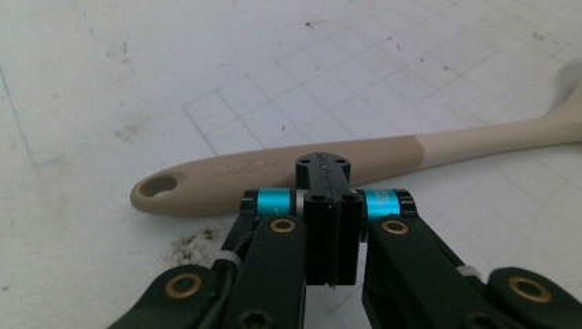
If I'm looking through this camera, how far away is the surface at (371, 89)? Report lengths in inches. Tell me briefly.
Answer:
That's 6.4 in.
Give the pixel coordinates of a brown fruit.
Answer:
I can't find the brown fruit in this picture.
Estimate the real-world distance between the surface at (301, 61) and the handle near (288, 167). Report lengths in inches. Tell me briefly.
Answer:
Looks like 3.7 in.
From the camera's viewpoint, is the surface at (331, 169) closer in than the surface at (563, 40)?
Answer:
Yes
